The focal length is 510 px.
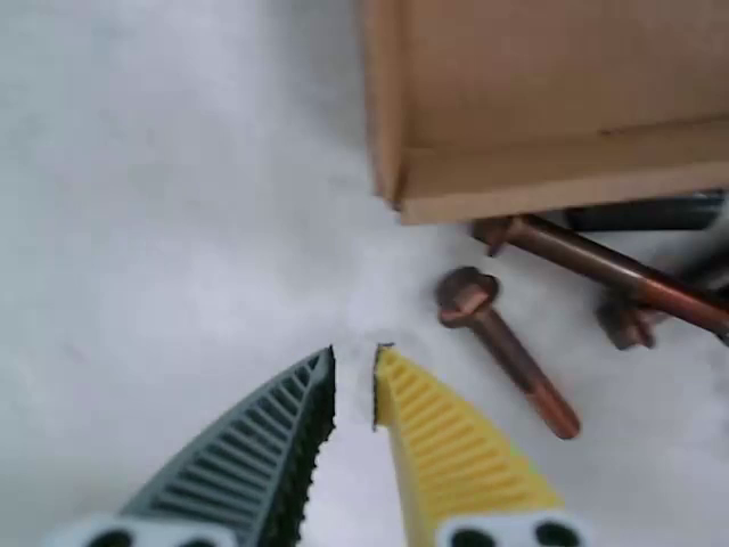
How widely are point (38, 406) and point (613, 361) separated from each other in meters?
0.21

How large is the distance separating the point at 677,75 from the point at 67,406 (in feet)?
0.74

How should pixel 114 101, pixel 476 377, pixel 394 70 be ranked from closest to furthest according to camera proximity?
pixel 394 70 → pixel 114 101 → pixel 476 377

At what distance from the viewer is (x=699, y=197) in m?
0.14

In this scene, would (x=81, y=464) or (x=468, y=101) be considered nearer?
(x=468, y=101)

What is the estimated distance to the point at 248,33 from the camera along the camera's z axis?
5.59 inches

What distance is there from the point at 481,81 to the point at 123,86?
10.1cm

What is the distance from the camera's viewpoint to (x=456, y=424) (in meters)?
0.10

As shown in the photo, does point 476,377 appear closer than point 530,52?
No

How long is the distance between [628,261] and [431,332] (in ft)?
0.21

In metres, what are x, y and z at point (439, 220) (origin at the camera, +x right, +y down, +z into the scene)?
(0.016, -0.012, 0.112)

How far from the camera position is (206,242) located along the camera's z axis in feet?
0.54

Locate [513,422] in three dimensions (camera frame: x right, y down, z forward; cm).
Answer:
(5.4, 5.4, 19.0)

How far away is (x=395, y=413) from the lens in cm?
10.6

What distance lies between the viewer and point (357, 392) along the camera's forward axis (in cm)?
18.6

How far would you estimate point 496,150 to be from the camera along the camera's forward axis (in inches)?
5.55

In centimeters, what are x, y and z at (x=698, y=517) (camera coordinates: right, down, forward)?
(13.3, 9.7, 20.4)

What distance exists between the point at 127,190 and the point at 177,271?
0.096 feet

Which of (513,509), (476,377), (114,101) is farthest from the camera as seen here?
(476,377)

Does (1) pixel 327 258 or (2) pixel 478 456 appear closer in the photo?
(2) pixel 478 456

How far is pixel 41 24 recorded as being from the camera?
14.2 centimetres

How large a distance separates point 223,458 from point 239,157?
94 millimetres

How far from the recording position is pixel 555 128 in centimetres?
14.6
